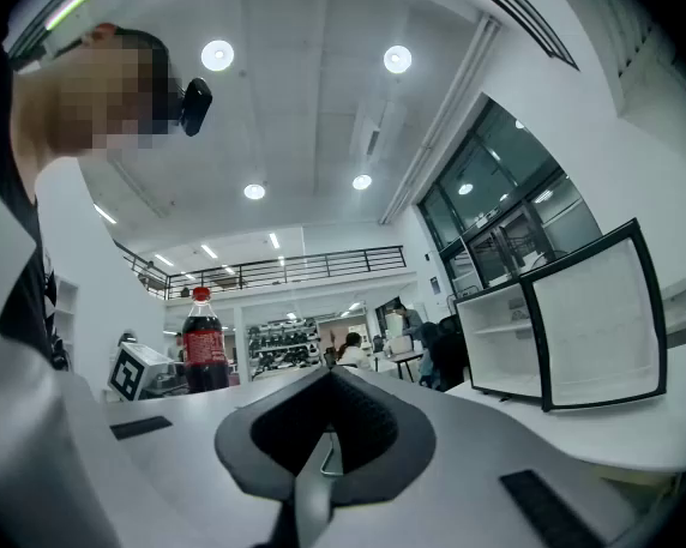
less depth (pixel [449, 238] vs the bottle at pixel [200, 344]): The bottle at pixel [200, 344].
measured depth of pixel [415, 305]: 5.26 m.
